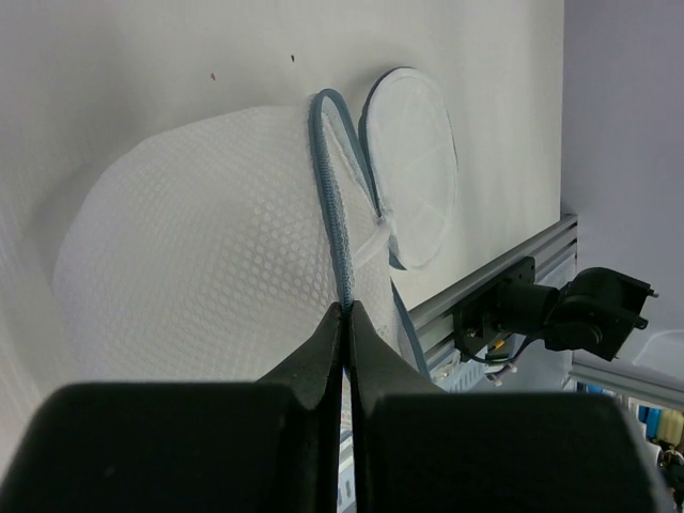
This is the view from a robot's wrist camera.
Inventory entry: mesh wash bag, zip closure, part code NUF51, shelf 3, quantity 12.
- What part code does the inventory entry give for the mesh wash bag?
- The part code for the mesh wash bag is NUF51.
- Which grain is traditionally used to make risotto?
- Short-grain rice, such as arborio
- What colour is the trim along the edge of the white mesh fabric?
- Grey-blue
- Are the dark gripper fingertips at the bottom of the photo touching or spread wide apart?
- Touching, or nearly so
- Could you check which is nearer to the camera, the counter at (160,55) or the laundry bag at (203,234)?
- the laundry bag
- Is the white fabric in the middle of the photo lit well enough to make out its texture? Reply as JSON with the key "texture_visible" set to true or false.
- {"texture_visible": true}
